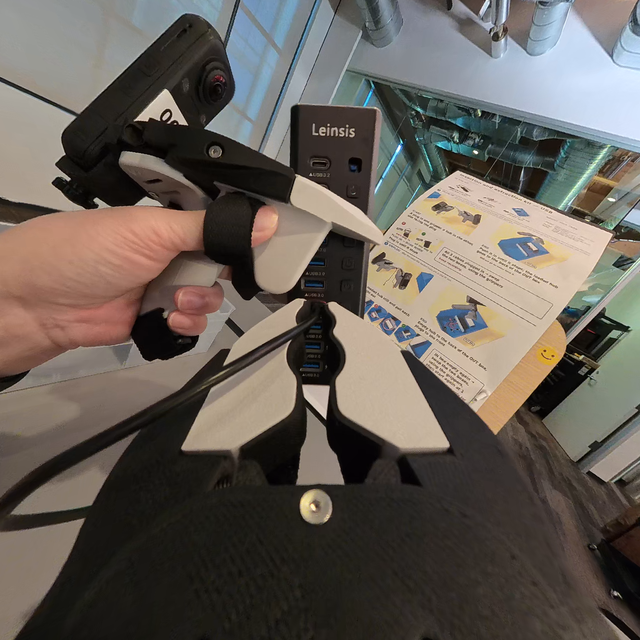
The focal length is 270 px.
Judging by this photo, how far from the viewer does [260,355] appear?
0.289 feet

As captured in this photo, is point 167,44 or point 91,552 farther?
point 167,44

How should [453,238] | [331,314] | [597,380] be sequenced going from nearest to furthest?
1. [331,314]
2. [453,238]
3. [597,380]

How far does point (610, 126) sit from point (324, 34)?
2738 millimetres

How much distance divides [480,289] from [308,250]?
1.209 feet

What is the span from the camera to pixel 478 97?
2.270 metres

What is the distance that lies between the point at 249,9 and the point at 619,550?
5023mm

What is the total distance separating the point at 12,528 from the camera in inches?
7.97

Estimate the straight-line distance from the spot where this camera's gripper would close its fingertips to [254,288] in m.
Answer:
0.063

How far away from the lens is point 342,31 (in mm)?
2733

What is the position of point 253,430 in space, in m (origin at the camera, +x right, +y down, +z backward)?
(-0.017, 0.028, -0.068)

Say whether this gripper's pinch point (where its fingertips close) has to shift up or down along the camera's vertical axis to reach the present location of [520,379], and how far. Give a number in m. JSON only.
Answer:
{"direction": "down", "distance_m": 0.088}

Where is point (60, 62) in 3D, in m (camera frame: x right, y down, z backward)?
(-1.713, -1.698, -1.770)

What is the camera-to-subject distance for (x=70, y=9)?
5.532ft

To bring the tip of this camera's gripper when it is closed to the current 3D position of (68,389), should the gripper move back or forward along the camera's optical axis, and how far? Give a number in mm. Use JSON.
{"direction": "forward", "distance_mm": 166}

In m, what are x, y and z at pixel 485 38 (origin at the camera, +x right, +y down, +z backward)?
(1.372, -2.336, -2.225)

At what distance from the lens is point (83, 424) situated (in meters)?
0.288

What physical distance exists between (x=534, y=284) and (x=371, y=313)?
0.783 feet

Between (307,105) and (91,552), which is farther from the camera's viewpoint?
(307,105)

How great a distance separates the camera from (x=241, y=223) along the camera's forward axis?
0.415 ft

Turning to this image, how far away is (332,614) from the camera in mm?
39

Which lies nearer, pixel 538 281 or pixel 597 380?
pixel 538 281

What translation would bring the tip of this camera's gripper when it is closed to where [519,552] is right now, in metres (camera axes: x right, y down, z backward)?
(0.035, 0.046, 0.100)

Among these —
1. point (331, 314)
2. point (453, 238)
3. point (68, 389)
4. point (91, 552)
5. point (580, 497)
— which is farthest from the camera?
point (580, 497)

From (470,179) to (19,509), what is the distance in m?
0.757

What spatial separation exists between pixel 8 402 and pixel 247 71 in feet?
11.206

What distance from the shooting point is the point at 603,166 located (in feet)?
9.952
